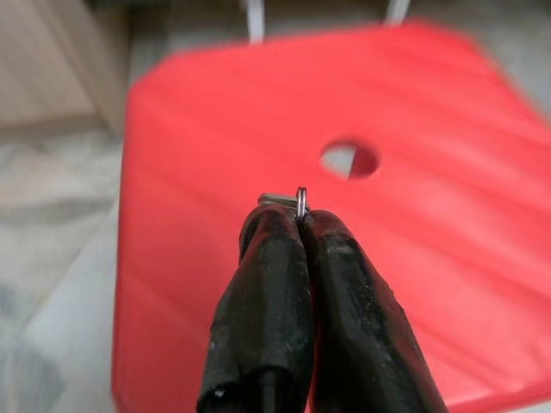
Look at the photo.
> How far does the camera sit from pixel x=258, y=249? Tell me briefly.
From where the picture was taken, pixel x=258, y=249 is about 6.6 cm away.
> Which object has the greater depth, pixel x=44, y=126 or pixel x=491, y=357? Tell me briefly.
Comparing pixel x=44, y=126 with pixel x=491, y=357, the object at greater depth is pixel x=44, y=126.
> Find which of pixel x=73, y=231 and pixel x=371, y=227 lies farther from the camera. Tell me briefly.
Of pixel x=73, y=231 and pixel x=371, y=227, the camera is farther from pixel x=73, y=231.
